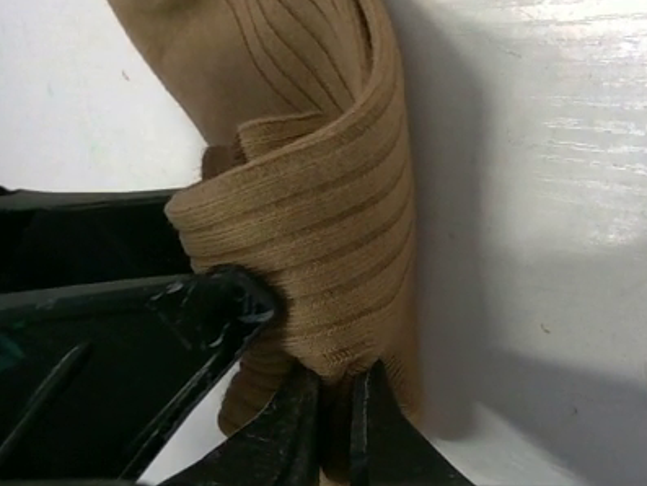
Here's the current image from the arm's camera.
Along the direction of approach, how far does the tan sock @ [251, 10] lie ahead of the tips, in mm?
70 mm.
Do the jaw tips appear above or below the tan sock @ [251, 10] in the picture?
Below.
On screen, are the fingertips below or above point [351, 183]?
Below.
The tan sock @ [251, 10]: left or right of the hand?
Left.
